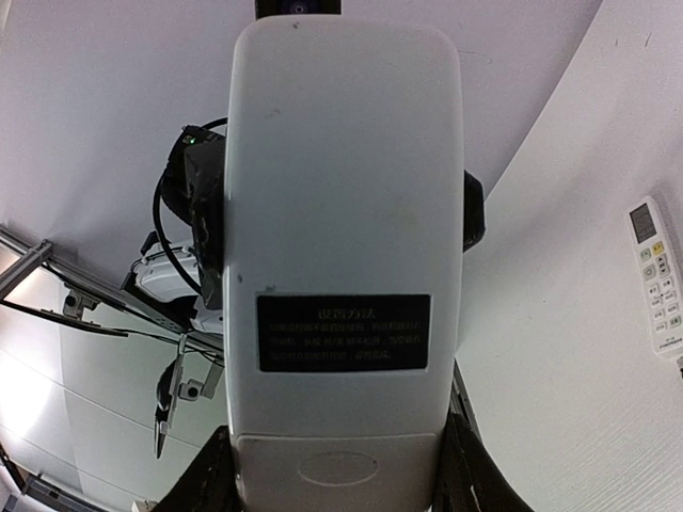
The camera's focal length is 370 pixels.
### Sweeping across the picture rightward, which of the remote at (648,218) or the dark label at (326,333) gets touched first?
the dark label

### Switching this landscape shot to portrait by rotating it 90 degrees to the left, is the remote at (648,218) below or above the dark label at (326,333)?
above

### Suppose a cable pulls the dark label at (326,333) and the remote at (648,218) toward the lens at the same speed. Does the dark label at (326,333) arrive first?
yes

